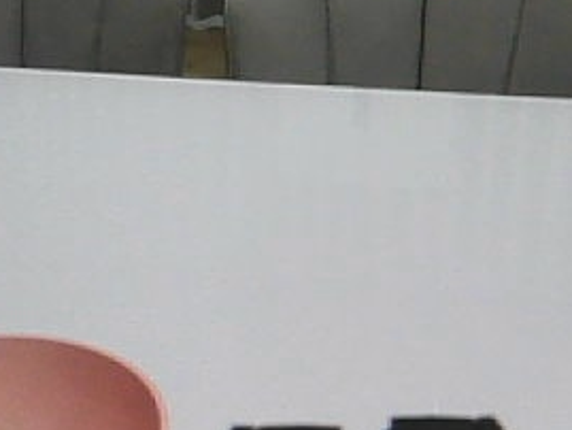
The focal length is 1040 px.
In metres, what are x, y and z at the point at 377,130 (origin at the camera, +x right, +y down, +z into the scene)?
(0.071, -0.065, 0.811)

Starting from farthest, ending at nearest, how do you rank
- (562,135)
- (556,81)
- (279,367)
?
(556,81)
(562,135)
(279,367)

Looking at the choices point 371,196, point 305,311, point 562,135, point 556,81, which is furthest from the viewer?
point 556,81

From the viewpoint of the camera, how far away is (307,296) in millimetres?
559

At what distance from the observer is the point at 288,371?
49.2 cm

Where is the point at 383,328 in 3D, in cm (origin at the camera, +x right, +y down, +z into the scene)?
(5.0, 5.8, 52.9)

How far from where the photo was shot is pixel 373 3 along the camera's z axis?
130.6cm

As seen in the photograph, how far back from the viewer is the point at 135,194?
68.3 centimetres

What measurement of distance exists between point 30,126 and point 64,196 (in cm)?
14.4

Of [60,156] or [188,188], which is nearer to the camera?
[188,188]

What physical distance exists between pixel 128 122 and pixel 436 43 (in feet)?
1.978

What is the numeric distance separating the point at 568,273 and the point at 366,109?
30.6cm

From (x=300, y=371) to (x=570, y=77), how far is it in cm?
81.8

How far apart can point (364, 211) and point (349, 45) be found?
0.682 meters

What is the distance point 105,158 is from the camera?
74.2 cm

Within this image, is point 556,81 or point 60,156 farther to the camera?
point 556,81

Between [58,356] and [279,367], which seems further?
[279,367]

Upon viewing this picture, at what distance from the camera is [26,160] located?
735 mm

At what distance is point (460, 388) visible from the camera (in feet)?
1.575

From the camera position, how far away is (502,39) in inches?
50.10

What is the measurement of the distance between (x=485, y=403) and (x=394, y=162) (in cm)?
30.5

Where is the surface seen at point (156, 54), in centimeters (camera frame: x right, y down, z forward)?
(-15.8, -19.6, 128.8)

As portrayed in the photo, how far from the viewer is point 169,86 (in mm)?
906
